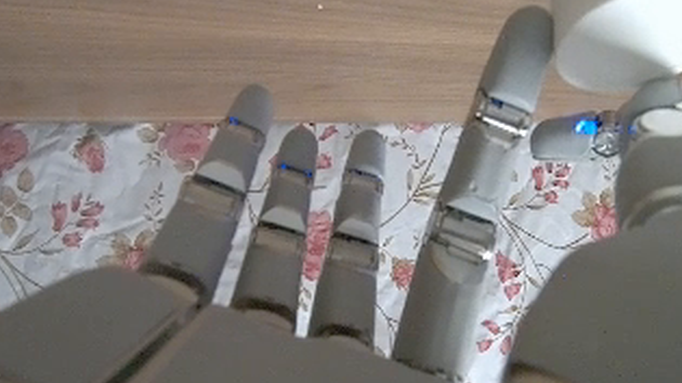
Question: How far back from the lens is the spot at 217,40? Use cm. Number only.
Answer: 44.8

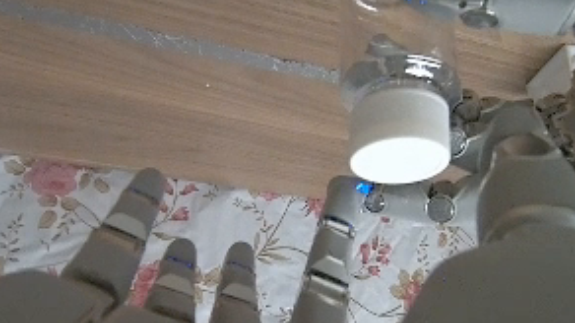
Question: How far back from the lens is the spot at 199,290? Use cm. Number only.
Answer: 56.0

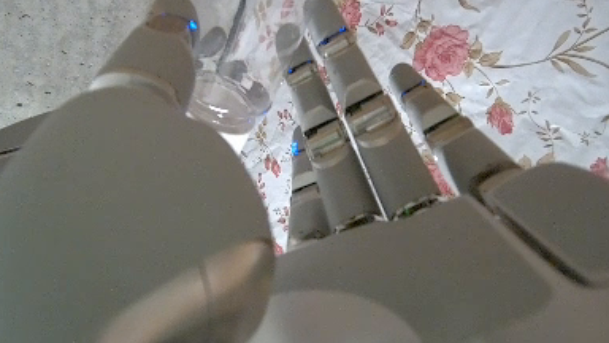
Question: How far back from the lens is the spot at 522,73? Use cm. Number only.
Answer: 47.7

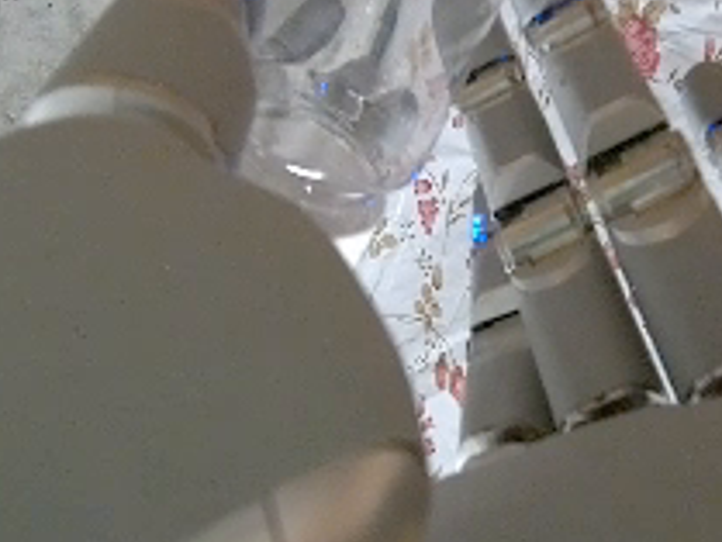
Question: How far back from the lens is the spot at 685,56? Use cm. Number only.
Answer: 57.3

